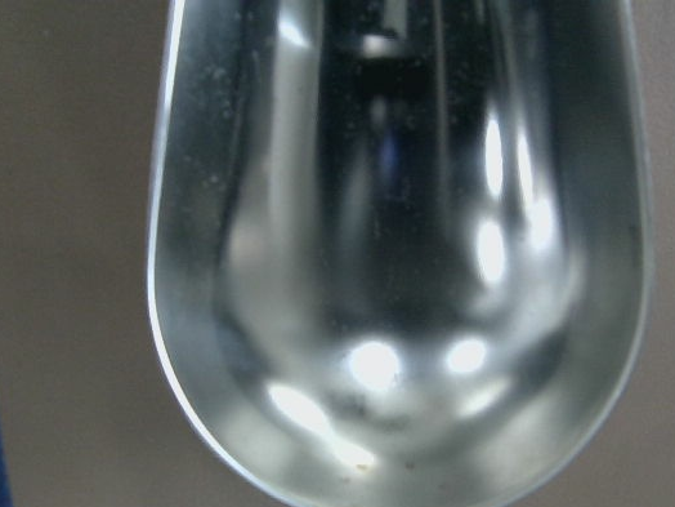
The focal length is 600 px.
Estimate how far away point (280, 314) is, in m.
0.149
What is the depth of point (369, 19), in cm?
13.2
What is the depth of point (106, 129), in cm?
14.6
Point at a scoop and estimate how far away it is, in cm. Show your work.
Location: (398, 239)
Endpoints: (150, 309), (644, 309)
Span in pixels = 644 - 150 = 494 px
True span ≈ 12.2 cm
Depth = focal length · true span / span in pixels = 600 · 12.2 / 494 = 14.8 cm
